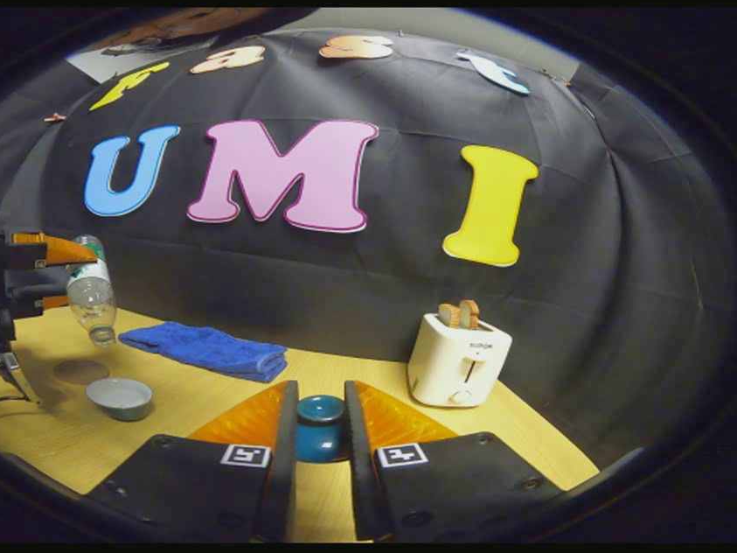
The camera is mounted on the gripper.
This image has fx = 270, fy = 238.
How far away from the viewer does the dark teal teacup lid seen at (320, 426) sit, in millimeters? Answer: 103 mm
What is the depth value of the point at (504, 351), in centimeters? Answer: 33.8 cm
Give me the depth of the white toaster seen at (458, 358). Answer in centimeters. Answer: 33.8 cm
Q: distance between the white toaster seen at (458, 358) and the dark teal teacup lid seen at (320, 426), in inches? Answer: 11.1 in
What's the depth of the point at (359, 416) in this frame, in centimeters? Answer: 9.8 cm
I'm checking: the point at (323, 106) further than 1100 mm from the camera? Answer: no
